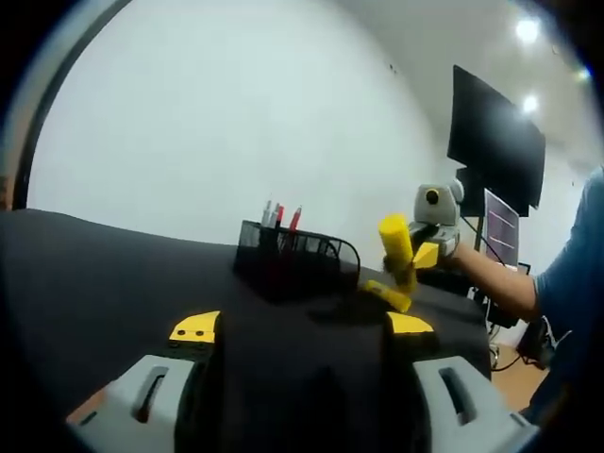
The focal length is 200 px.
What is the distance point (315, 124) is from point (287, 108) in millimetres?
147

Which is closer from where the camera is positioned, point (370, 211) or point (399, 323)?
point (399, 323)

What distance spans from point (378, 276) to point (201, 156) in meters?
0.666

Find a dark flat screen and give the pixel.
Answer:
[495,142]

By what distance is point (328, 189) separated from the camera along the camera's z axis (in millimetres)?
858

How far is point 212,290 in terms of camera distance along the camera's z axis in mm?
244

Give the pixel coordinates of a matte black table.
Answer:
(104, 283)

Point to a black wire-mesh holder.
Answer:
[297,260]

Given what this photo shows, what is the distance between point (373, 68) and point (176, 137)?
1.258 metres

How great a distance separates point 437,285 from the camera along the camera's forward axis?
104.8 centimetres

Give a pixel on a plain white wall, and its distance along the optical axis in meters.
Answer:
[236,113], 0.541 meters

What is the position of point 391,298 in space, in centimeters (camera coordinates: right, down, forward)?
(15.5, 13.2, 32.5)

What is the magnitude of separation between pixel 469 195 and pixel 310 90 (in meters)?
1.081

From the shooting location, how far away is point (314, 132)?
0.759 m

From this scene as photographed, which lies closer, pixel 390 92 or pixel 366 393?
pixel 366 393

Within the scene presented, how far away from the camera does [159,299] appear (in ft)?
0.546

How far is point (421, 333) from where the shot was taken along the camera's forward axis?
80 mm

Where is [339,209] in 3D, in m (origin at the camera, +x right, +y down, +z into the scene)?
(0.153, -0.076, 0.921)

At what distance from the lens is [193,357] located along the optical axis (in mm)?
62

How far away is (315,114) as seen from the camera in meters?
0.746

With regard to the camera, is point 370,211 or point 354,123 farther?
point 370,211
